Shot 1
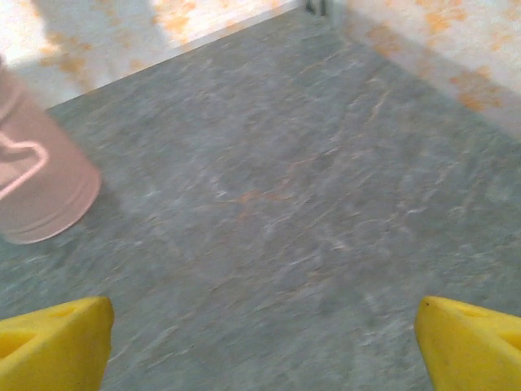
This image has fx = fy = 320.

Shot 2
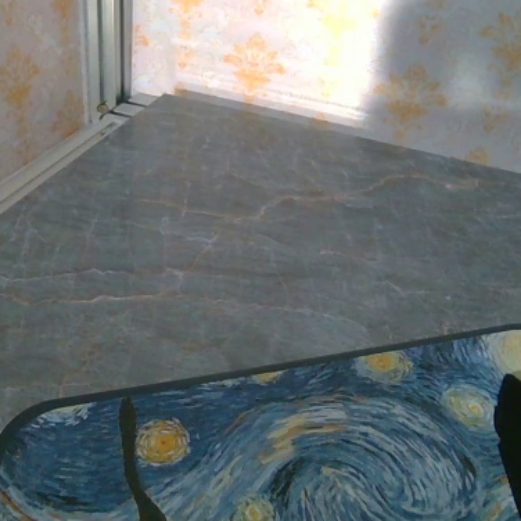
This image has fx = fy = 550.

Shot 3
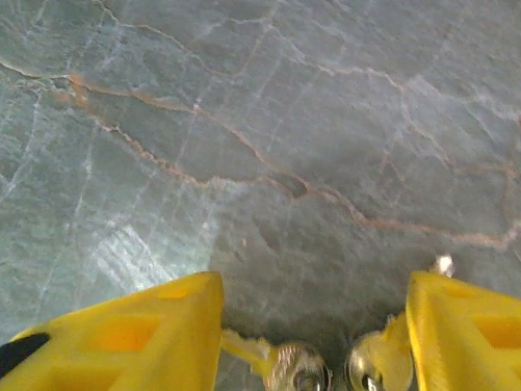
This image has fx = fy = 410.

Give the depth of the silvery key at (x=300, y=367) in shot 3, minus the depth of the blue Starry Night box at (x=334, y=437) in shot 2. -0.039 m
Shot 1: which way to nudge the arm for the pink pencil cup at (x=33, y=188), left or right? Left
